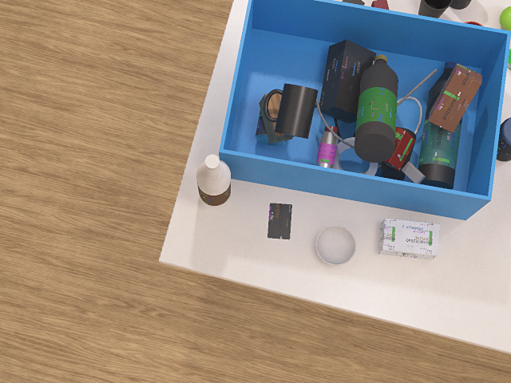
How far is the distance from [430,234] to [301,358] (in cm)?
103.4

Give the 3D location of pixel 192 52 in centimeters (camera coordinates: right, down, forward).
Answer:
(-22.7, -49.8, 322.7)

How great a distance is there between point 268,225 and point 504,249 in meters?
0.565

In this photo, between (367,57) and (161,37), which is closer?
(367,57)

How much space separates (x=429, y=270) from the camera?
2139 millimetres

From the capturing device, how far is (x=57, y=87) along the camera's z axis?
3185mm

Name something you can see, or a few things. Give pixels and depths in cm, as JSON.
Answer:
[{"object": "mug", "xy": [293, 110], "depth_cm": 197.8}, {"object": "block", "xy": [413, 173], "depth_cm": 208.0}]

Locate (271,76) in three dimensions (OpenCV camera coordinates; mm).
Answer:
(41, -286, 2239)

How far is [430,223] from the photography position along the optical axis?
2101 millimetres

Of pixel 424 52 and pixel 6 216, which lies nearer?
pixel 424 52

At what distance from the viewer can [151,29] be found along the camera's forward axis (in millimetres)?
3243

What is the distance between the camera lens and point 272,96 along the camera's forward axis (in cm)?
206.7

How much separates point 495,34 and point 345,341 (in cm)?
130.0

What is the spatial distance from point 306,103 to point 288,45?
0.328 meters

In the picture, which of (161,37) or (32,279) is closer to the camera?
(32,279)

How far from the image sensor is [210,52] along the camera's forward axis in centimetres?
322.9

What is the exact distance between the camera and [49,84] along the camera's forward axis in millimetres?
3187

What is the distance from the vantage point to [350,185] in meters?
2.042
